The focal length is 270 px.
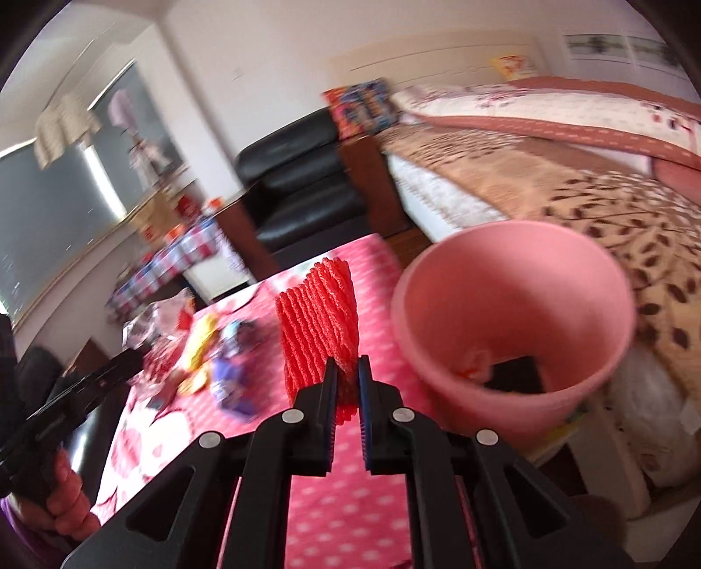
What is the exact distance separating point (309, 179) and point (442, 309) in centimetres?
149.6

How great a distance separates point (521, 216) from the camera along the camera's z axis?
338 mm

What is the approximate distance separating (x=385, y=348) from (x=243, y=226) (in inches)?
49.32

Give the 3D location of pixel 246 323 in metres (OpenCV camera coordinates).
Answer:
(-0.127, 0.033, 0.318)

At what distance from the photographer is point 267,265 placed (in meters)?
1.422

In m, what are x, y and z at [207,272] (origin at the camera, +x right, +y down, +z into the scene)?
(-0.856, -0.147, 1.484)

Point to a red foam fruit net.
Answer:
(320, 328)

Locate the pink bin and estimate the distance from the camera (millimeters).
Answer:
(517,307), 311 millimeters

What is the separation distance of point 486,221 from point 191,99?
6.653 feet

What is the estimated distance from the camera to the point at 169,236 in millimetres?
1520

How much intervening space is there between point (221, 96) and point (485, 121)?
70.40 inches

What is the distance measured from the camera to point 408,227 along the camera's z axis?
4.504 ft

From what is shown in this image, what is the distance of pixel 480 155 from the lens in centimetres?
51.9

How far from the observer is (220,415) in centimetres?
27.0

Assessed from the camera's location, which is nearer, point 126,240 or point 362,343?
point 362,343

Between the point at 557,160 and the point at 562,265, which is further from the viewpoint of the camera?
the point at 557,160

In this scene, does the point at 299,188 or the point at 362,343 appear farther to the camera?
the point at 299,188

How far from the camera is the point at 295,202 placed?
1.387 meters

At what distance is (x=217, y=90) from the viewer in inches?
53.08
